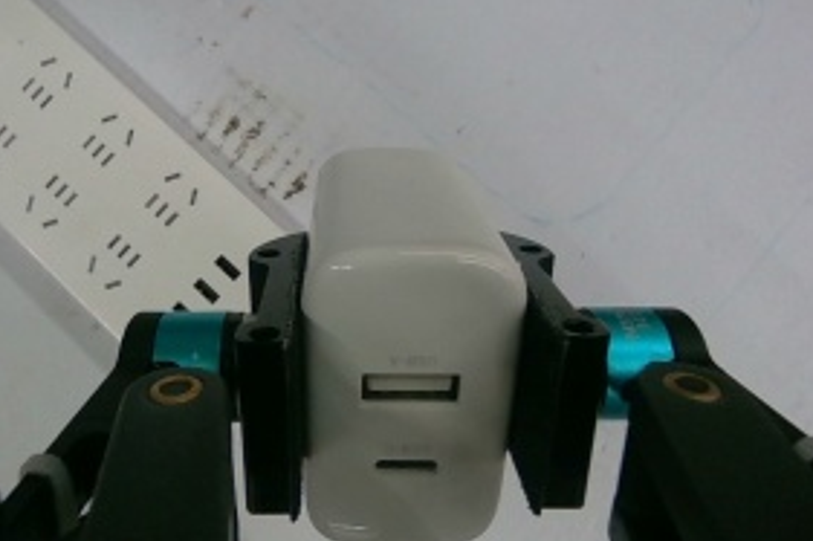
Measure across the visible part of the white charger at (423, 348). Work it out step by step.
Real size ≈ 2.9 cm
Endpoints: (308, 348), (519, 348)
Size in the image = 519 - 308 = 211 px
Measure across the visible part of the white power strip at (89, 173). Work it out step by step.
Real size ≈ 8.5 cm
Endpoints: (22, 242), (151, 110)
Size in the image = sqrt((151 - 22)^2 + (242 - 110)^2) = 185 px
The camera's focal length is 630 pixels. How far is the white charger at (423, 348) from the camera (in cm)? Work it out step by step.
Depth = focal length * real size / size in the image = 630 * 2.9 / 211 = 8.7 cm
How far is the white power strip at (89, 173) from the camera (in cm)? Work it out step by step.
Depth = focal length * real size / size in the image = 630 * 8.5 / 185 = 28.9 cm
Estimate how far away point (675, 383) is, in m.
0.072
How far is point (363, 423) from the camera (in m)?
0.089
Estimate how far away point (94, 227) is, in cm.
28.6
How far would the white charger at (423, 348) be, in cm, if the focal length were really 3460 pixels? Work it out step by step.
Depth = focal length * real size / size in the image = 3460 * 2.9 / 211 = 47.6 cm
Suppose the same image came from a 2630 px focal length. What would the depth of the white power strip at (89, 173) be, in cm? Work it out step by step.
Depth = focal length * real size / size in the image = 2630 * 8.5 / 185 = 120.8 cm
